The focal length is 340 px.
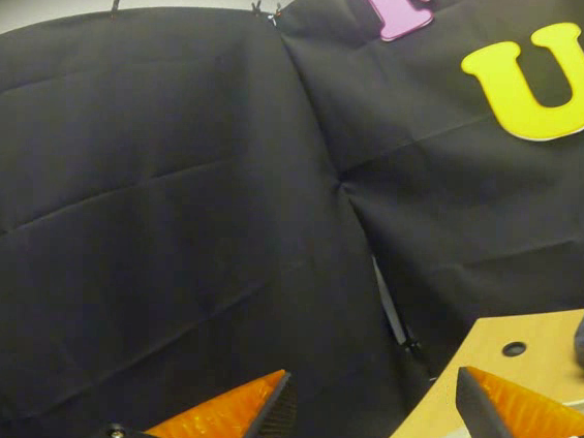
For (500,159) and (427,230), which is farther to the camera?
(427,230)

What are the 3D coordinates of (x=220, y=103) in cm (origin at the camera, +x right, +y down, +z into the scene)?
(-21.3, -36.5, 89.0)

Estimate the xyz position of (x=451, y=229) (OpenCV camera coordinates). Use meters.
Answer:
(0.442, 0.031, 0.874)

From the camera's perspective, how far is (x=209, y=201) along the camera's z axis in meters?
0.819

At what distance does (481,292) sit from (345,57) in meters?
0.937

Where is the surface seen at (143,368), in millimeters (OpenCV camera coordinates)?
(-352, 359, 635)

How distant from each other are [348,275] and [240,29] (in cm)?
100.0

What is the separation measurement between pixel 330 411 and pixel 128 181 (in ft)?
2.864

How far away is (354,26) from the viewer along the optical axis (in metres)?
0.910

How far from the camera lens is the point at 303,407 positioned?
796 mm

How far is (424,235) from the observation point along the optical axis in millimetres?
945

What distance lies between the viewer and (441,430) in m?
0.448

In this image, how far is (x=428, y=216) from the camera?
920 mm

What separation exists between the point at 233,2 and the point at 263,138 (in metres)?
0.802

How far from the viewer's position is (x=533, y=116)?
63.1cm

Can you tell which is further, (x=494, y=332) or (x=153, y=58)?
(x=153, y=58)

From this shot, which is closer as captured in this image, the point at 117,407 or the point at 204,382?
the point at 117,407

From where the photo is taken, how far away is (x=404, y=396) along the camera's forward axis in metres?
0.970

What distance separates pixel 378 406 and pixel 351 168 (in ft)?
2.930

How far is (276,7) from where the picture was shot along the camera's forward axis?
116.9cm

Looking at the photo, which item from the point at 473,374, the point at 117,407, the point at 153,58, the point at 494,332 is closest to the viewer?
the point at 473,374

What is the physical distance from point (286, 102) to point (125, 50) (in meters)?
0.550

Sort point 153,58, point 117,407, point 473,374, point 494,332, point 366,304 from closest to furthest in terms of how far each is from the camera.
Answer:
point 473,374
point 117,407
point 494,332
point 153,58
point 366,304
